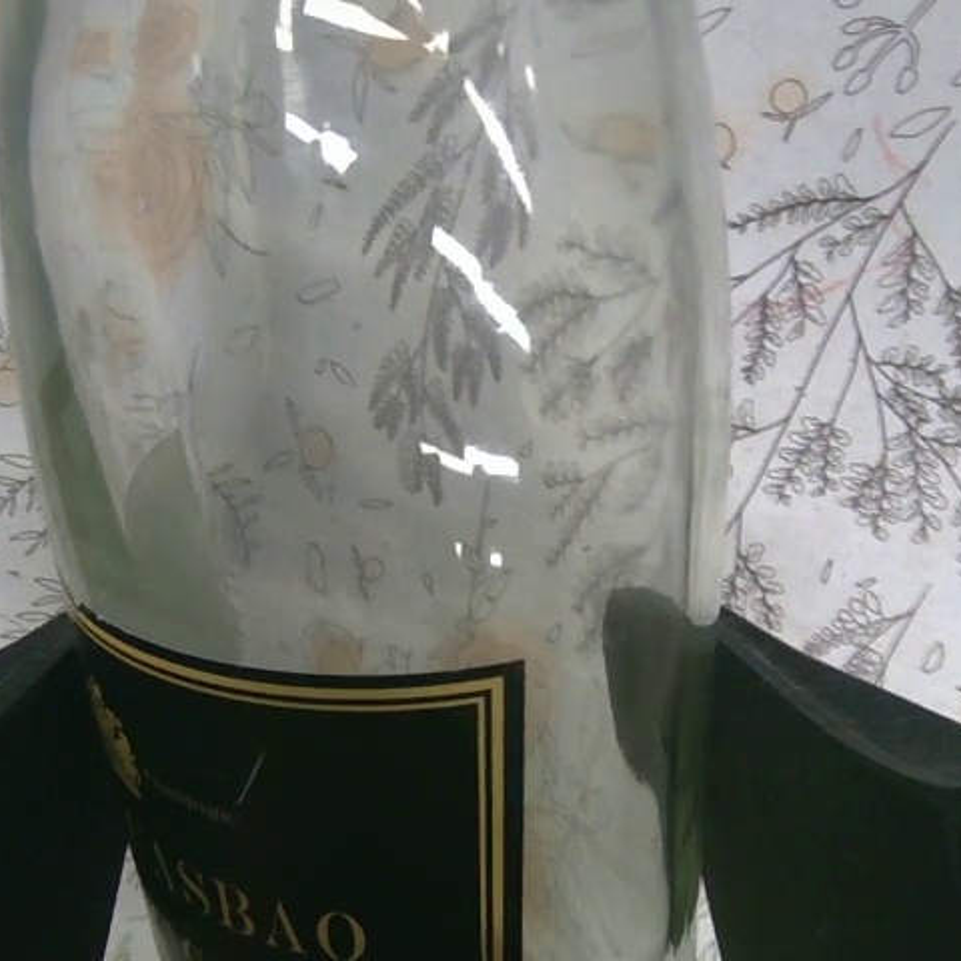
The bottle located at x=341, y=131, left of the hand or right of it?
For the bottle located at x=341, y=131, it's left.
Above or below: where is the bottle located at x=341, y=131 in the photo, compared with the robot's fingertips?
In the photo, the bottle located at x=341, y=131 is above the robot's fingertips.
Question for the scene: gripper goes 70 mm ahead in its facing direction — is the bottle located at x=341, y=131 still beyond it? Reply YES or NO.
YES.
